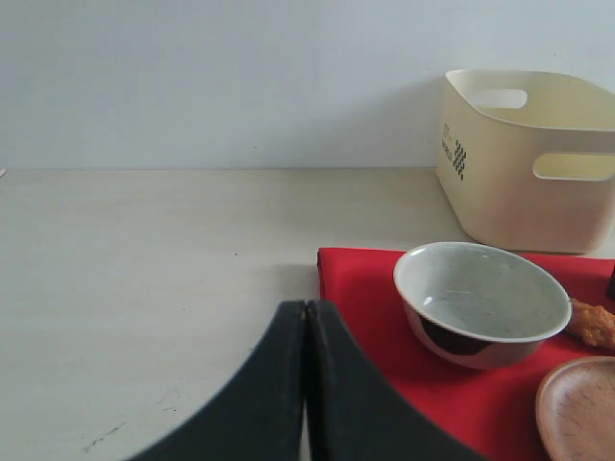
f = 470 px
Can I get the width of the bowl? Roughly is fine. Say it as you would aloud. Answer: eleven centimetres
